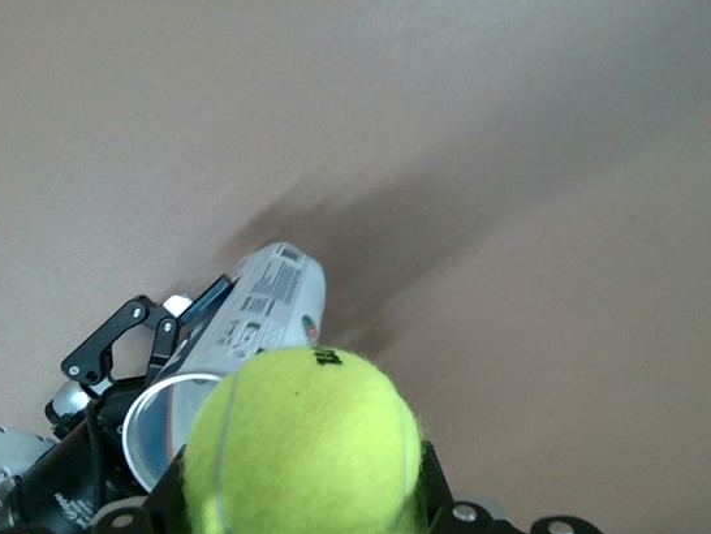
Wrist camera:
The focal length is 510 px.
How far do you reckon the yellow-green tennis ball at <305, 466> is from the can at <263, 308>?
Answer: 15.8 cm.
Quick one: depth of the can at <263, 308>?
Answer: 26.7 cm.
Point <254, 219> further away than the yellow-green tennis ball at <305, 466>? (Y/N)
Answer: Y.
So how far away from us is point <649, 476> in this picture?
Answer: 44.5 cm.
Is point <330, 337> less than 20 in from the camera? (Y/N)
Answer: Y.
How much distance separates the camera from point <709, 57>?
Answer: 34.9 cm.
